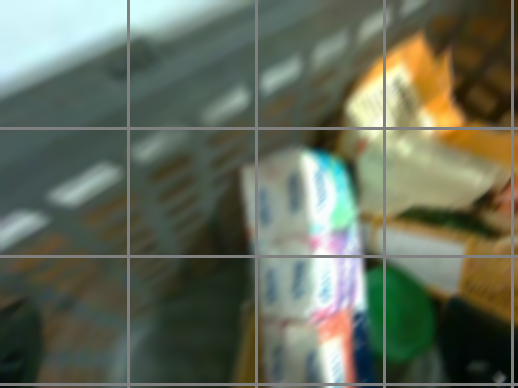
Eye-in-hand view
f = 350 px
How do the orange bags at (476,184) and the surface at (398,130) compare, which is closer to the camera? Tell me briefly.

Pretty sure it's the orange bags at (476,184).

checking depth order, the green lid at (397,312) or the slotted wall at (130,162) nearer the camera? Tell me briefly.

The slotted wall, I think.

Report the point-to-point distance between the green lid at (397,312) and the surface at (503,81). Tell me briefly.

Estimated: 187 mm.

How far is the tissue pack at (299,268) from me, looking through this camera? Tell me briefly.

That's 212 mm.

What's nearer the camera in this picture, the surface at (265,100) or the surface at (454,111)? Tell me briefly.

I'd say the surface at (265,100).

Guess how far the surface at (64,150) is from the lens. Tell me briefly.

Around 125 mm.

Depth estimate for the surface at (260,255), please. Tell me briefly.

Approximately 229 mm.

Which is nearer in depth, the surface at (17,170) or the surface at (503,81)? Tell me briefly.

The closer one is the surface at (17,170).

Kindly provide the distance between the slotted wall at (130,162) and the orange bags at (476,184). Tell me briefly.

Around 186 mm, point to point.

